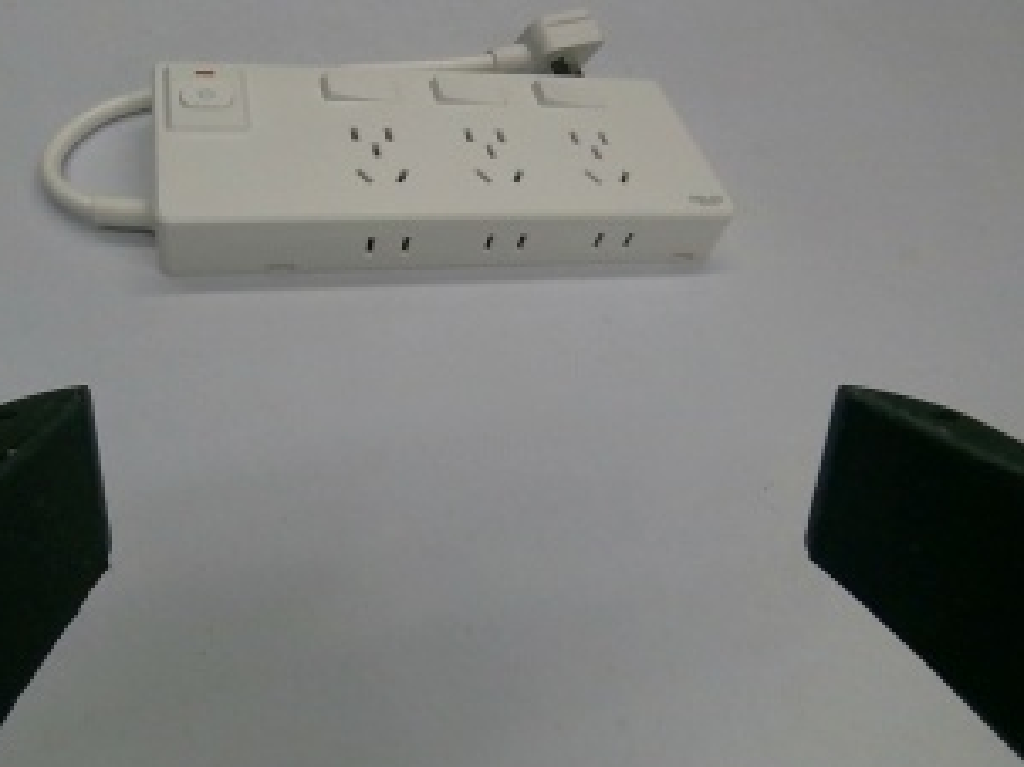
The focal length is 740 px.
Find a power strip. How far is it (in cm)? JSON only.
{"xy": [353, 167], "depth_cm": 25.8}
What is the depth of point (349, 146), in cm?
26.3
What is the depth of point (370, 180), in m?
0.255
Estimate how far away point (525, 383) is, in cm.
24.9
